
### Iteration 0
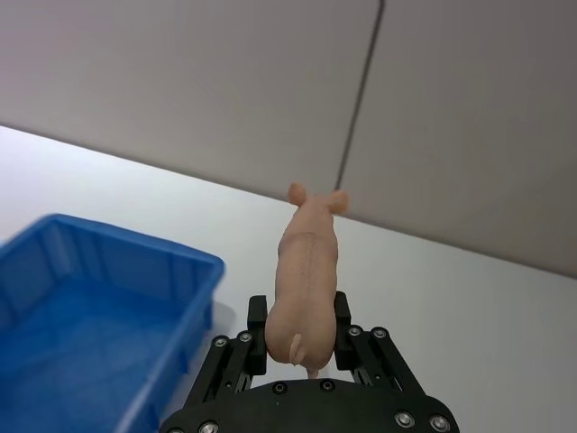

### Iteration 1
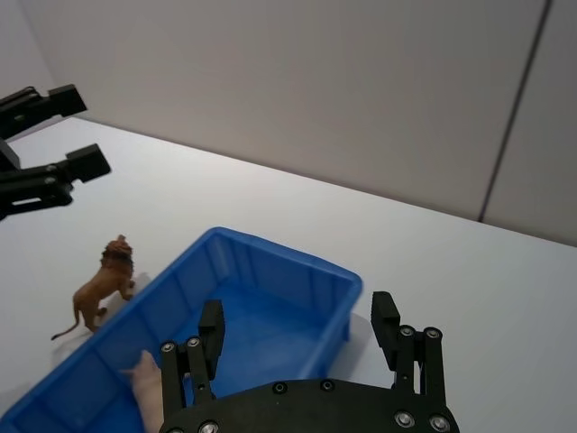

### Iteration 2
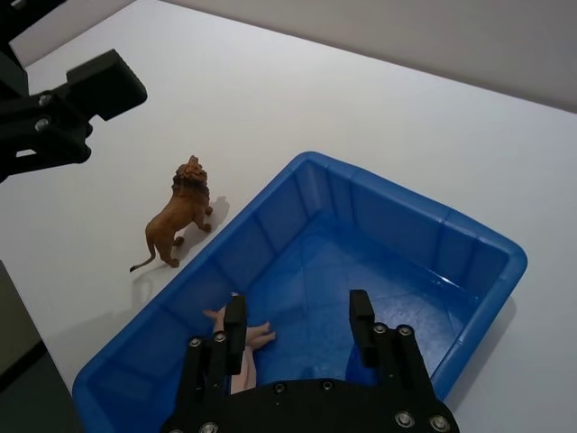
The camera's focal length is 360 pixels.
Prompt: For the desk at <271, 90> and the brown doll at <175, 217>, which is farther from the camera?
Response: the desk

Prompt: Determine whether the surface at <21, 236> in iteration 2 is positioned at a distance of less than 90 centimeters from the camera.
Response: yes

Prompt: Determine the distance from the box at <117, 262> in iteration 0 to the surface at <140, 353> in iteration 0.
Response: 8.7 centimeters

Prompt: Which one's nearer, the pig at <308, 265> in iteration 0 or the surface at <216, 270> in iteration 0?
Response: the pig at <308, 265> in iteration 0

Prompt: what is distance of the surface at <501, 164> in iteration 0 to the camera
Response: 42.4 centimeters

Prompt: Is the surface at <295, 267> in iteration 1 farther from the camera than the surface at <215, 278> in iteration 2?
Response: yes

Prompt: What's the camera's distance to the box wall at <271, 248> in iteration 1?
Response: 35.7 centimeters

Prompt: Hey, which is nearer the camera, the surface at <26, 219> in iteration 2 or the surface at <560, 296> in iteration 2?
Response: the surface at <560, 296> in iteration 2

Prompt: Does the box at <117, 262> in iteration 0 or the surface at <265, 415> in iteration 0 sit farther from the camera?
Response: the box at <117, 262> in iteration 0

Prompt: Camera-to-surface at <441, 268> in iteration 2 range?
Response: 26.9 centimeters

